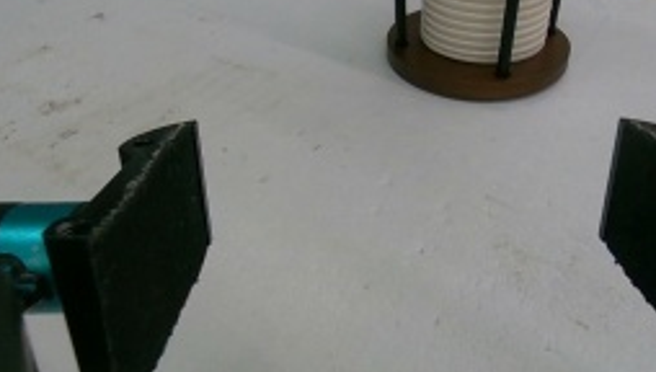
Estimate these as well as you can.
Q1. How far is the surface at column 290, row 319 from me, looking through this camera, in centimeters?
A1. About 19.7 cm.

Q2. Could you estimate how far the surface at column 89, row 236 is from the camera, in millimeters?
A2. Looks like 71 mm.

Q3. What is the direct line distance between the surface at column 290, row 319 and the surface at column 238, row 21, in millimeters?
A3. It's about 247 mm.

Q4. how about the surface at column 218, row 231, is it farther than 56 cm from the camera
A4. no

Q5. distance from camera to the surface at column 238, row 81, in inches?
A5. The camera is 12.6 in from the surface at column 238, row 81.

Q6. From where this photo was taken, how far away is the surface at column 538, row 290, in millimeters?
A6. The camera is 199 mm from the surface at column 538, row 290.

